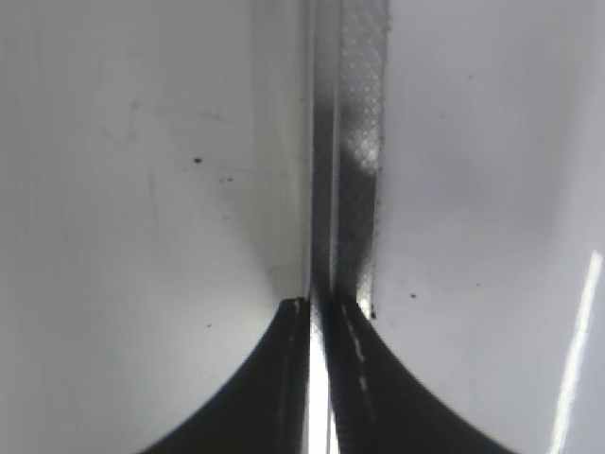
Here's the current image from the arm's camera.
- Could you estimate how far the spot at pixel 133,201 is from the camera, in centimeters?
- Its depth is about 11.1 centimeters.
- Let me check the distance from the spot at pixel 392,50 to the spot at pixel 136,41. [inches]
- That's roughly 2.1 inches.
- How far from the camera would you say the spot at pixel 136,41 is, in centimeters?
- About 9.8 centimeters.
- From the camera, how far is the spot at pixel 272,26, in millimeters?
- The camera is 98 millimeters from the spot at pixel 272,26.
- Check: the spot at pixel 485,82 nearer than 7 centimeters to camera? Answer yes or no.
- No
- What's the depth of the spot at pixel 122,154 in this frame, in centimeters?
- Roughly 10.7 centimeters from the viewpoint.
